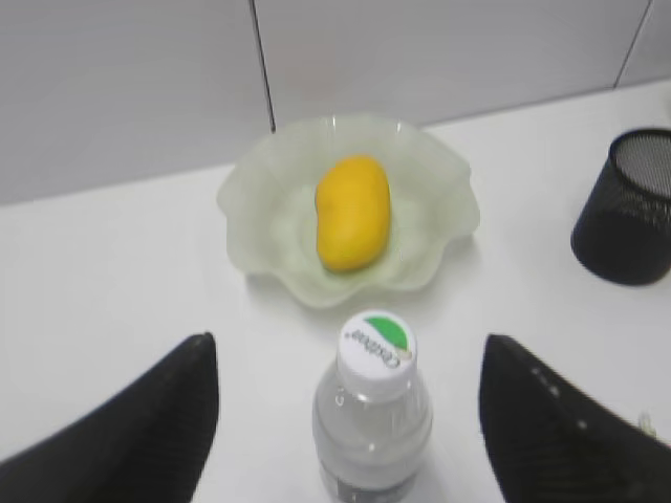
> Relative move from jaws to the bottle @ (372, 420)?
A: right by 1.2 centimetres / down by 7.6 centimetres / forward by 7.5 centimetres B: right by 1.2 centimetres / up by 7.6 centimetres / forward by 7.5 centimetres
A: right by 1.2 centimetres / down by 7.6 centimetres / forward by 7.5 centimetres
